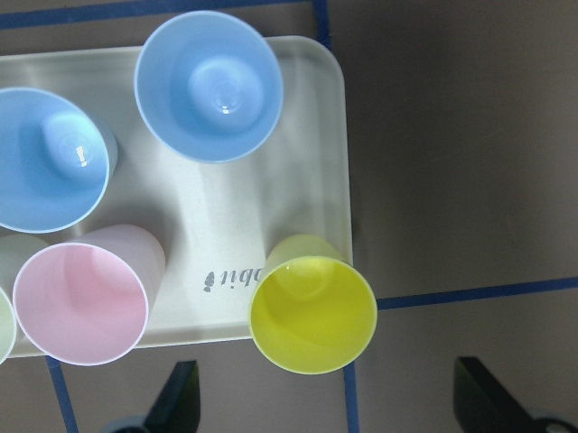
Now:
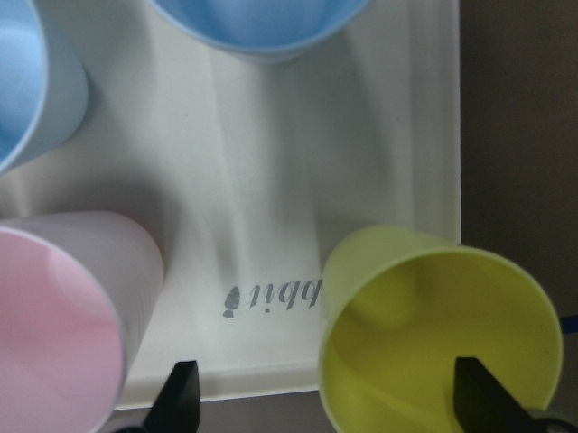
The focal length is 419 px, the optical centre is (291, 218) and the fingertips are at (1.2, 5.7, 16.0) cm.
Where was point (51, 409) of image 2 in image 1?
[103, 342]
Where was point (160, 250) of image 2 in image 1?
[163, 249]
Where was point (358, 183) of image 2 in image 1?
[289, 208]
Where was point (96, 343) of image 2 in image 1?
[125, 306]
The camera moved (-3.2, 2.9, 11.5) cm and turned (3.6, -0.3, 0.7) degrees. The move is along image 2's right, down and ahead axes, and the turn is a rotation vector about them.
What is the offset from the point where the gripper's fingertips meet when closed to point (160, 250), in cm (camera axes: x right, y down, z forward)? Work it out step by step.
Same point in image 1: (163, 249)
Lens distortion: small
With the camera's turn undone = (163, 249) rotated by (-3.6, 0.3, -0.7) degrees = (165, 277)
Shift in y = 277 - 250 = 27 px
Pixels from centre = 277 - 218 = 59 px
Depth = (focal length · move down - pixels from centre · move ahead) / shift = (419 · 2.9 - 59 · 11.5) / 27 = (1215.1 - 678.5) / 27 = 536.6 / 27 = 19.9 cm
Right of the camera = (x - centre x) · depth / focal length = (160 - 291) · 19.9 / 419 = -6.2 cm
Down from the camera = (y - centre y) · depth / focal length = (250 - 218) · 19.9 / 419 = 1.5 cm
From the fingertips = (right, down, depth) - fingertips = (-6.2, 1.5, 19.9) - (1.2, 5.7, 16.0) = (-7.4, -4.2, 3.9) cm
Between the fingers? no
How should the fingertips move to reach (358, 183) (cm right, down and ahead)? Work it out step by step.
Same point in image 1: (289, 208)
Lens distortion: small
With the camera's turn undone = (289, 208) rotated by (-3.6, 0.3, -0.7) degrees = (291, 234)
Shift in x = 291 - 358 = -67 px
Pixels from centre = 291 - 291 = 0 px
Depth = (focal length · move right - pixels from centre · move ahead) / shift = (419 · (-3.2) - 0 · 11.5) / (-67) = (-1340.8 - 0) / (-67) = -1340.8 / (-67) = 20.0 cm
Right of the camera = (x - centre x) · depth / focal length = (358 - 291) · 20.0 / 419 = 3.2 cm
Down from the camera = (y - centre y) · depth / focal length = (183 - 218) · 20.0 / 419 = -1.7 cm
From the fingertips = (right, down, depth) - fingertips = (3.2, -1.7, 20.0) - (1.2, 5.7, 16.0) = (2.0, -7.4, 4.0) cm
Between the fingers? no
